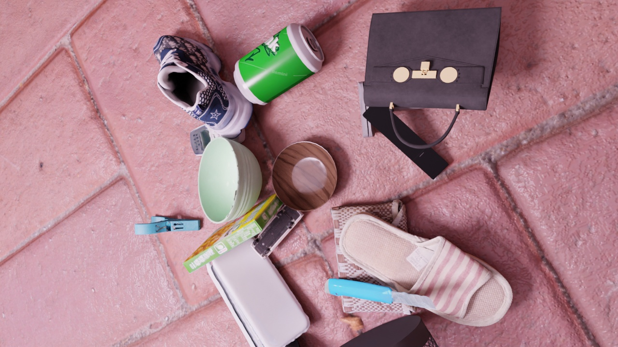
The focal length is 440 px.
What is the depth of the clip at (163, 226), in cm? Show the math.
Edges: (134, 226), (200, 221)
Physical size across the line of sight ~ 13.3 cm
Apparent size = sqrt((200 - 134)**2 + (226 - 221)**2) = 66 px
Depth = focal length * physical size / apparent size = 440 * 13.3 / 66 = 88.7 cm
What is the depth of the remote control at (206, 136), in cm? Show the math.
Edges: (191, 146), (244, 129)
Physical size across the line of sight ~ 10.6 cm
Apparent size = sqrt((244 - 191)**2 + (146 - 129)**2) = 56 px
Depth = focal length * physical size / apparent size = 440 * 10.6 / 56 = 83.3 cm
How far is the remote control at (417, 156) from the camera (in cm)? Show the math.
Edges: (368, 108), (440, 173)
Physical size across the line of sight ~ 14.9 cm
Apparent size = sqrt((440 - 368)**2 + (173 - 108)**2) = 97 px
Depth = focal length * physical size / apparent size = 440 * 14.9 / 97 = 67.6 cm
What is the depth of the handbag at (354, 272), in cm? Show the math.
Edges: (367, 204), (380, 312)
Physical size across the line of sight ~ 17.8 cm
Apparent size = sqrt((380 - 367)**2 + (312 - 204)**2) = 109 px
Depth = focal length * physical size / apparent size = 440 * 17.8 / 109 = 71.9 cm
